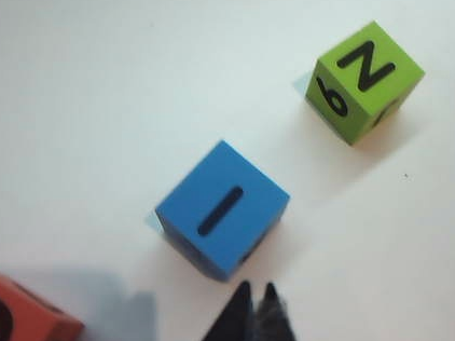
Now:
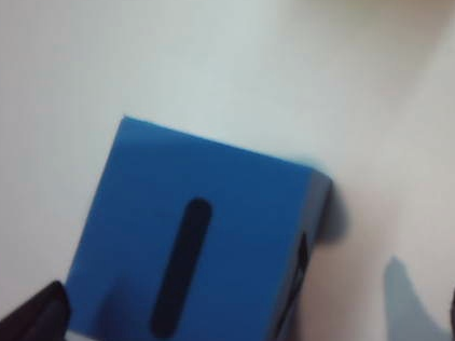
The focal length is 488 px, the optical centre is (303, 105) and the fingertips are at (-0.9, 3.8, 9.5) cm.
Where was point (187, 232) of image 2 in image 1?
[229, 198]
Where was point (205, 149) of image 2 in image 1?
[251, 170]
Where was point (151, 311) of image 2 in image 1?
[201, 223]
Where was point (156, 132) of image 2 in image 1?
[233, 153]
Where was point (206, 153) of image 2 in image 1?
[251, 171]
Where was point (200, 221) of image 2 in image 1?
[236, 196]
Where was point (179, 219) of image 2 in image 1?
[227, 191]
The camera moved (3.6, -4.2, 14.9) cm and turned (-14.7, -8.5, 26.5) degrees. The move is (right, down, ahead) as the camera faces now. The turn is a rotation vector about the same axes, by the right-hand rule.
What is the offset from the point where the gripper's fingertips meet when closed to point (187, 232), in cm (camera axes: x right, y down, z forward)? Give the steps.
Match in image 1: (229, 198)
Lens distortion: small
With the camera's turn undone = (229, 198) rotated by (14.7, 8.5, -26.5) degrees = (320, 82)
Shift in y = 82 − 232 = -150 px
Pixels from centre = 82 − 105 = -23 px
Depth = (focal length × move down − pixels from centre × move ahead) ÷ shift = (488 × (-4.2) − (-23) × 14.9) ÷ (-150) = (-2049.6 − (-342.7)) ÷ (-150) = -1706.9 ÷ (-150) = 11.4 cm
Right of the camera = (x − centre x) × depth ÷ focal length = (187 − 303) × 11.4 ÷ 488 = -2.7 cm
Down from the camera = (y − centre y) × depth ÷ focal length = (232 − 105) × 11.4 ÷ 488 = 3.0 cm
Offset = (right, down, depth) − fingertips = (-2.7, 3.0, 11.4) − (-0.9, 3.8, 9.5) = (-1.8, -0.8, 1.9) cm
Between the fingers? no
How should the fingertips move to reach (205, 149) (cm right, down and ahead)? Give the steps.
Match in image 1: (251, 170)
Lens distortion: small
With the camera's turn undone = (251, 170) rotated by (14.7, 8.5, -26.5) degrees = (327, 48)
Shift in x = 327 − 205 = 122 px
Pixels from centre = 327 − 303 = 24 px
Depth = (focal length × move right − pixels from centre × move ahead) ÷ shift = (488 × 3.6 − 24 × 14.9) ÷ 122 = (1756.8 − 357.6) ÷ 122 = 1399.2 ÷ 122 = 11.5 cm
Right of the camera = (x − centre x) × depth ÷ focal length = (205 − 303) × 11.5 ÷ 488 = -2.3 cm
Down from the camera = (y − centre y) × depth ÷ focal length = (149 − 105) × 11.5 ÷ 488 = 1.0 cm
Offset = (right, down, depth) − fingertips = (-2.3, 1.0, 11.5) − (-0.9, 3.8, 9.5) = (-1.4, -2.8, 2.0) cm
Between the fingers? no
